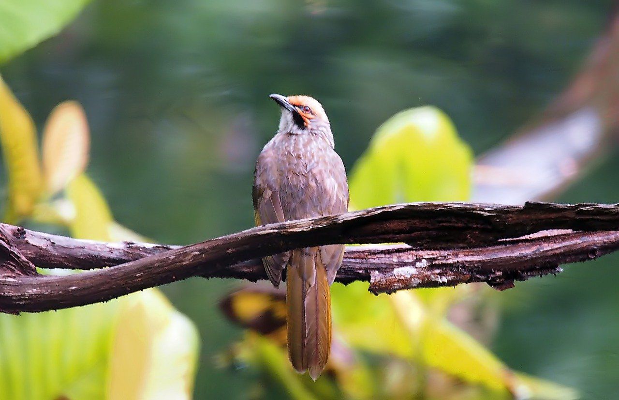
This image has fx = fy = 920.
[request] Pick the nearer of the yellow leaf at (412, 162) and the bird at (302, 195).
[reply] bird
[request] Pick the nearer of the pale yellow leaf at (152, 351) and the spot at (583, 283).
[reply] pale yellow leaf at (152, 351)
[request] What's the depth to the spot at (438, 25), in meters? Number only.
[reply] 1.172
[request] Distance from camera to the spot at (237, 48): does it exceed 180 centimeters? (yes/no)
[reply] no
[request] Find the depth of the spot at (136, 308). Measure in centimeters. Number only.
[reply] 89.1
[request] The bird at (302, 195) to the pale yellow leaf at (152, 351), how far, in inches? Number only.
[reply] 8.9
